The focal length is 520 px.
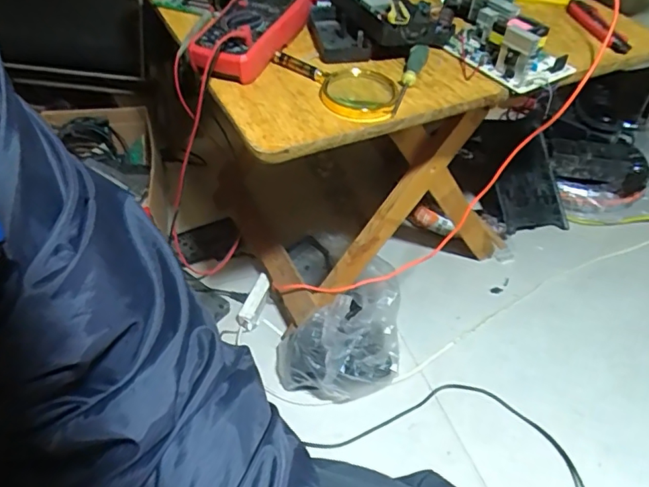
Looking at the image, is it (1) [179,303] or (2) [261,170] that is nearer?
(1) [179,303]

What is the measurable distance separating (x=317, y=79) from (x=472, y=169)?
80.3cm

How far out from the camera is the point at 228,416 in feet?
1.004

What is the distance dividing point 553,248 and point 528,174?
185mm

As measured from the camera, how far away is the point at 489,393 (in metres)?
0.953

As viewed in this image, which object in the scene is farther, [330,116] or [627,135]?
[627,135]

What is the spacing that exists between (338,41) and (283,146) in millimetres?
235

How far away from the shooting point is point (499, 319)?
1.050 metres

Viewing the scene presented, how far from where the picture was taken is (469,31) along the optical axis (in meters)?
0.707

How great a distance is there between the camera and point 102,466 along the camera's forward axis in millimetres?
278

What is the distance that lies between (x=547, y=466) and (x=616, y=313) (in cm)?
39.2

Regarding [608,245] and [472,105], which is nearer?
[472,105]

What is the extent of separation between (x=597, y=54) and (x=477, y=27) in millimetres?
171

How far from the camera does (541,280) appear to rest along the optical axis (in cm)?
111.8

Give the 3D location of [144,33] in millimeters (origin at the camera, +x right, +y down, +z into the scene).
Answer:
(-395, -460, 1130)

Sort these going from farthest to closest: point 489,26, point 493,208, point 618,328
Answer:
point 493,208, point 618,328, point 489,26

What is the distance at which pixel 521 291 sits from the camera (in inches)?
43.30

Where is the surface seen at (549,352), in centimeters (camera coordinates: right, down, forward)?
(43.6, 21.0, 99.8)

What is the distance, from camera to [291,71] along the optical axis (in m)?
0.637

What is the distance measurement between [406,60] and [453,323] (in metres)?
0.576

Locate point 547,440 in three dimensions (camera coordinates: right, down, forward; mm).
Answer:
(381, 338, 883)

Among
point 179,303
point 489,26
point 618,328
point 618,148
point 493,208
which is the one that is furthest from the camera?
point 618,148

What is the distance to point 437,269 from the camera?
1.143 m
